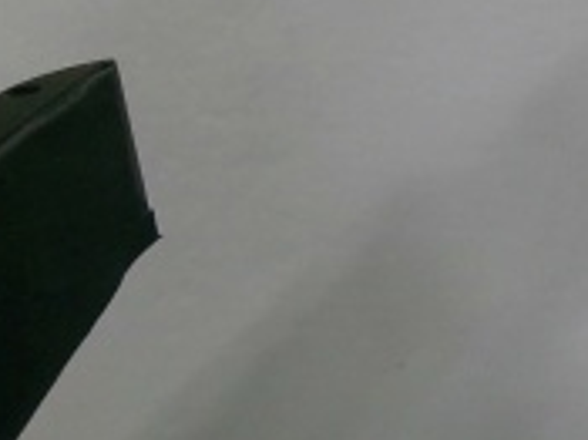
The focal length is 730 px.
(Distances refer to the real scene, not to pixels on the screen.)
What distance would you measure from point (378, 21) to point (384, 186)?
1.56 inches

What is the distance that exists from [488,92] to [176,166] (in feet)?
0.225

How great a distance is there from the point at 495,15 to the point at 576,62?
2.2cm

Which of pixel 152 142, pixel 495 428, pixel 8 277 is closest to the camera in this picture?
pixel 8 277

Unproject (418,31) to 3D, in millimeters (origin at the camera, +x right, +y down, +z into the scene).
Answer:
(28, -43, 162)

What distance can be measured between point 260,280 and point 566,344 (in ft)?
0.204

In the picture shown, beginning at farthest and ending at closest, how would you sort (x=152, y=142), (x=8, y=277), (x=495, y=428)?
(x=152, y=142), (x=495, y=428), (x=8, y=277)

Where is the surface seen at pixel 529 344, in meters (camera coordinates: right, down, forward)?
(0.046, 0.025, 0.141)

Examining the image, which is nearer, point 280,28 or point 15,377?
point 15,377

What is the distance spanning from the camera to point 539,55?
157 mm

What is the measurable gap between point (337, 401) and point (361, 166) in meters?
0.048

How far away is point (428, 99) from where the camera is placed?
0.516ft

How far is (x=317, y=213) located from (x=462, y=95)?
4.1cm

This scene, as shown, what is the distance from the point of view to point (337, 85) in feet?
0.527

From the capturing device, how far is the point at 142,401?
0.486 ft

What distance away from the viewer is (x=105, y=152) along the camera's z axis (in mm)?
91

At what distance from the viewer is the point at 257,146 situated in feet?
0.523

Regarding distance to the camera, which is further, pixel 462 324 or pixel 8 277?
pixel 462 324

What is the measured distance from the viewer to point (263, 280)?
151 millimetres

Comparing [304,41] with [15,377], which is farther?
[304,41]

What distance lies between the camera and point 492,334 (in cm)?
14.2

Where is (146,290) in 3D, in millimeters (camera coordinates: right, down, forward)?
(-28, 13, 154)

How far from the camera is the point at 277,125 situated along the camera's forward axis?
16.0cm
